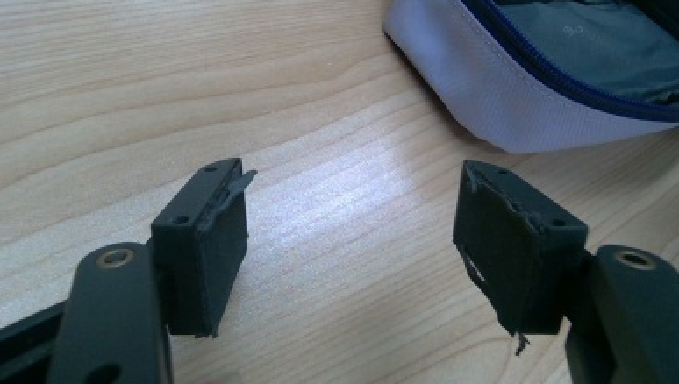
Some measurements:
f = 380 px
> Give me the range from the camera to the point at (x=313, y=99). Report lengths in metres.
approx. 0.155 m
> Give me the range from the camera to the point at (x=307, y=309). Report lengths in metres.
approx. 0.116 m
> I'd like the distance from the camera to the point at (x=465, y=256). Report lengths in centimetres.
approx. 9.5 cm
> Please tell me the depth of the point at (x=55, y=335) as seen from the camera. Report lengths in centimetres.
approx. 6.3 cm
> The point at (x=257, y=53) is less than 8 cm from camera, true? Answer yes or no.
no
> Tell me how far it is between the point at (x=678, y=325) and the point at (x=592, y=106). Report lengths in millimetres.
approx. 103 mm
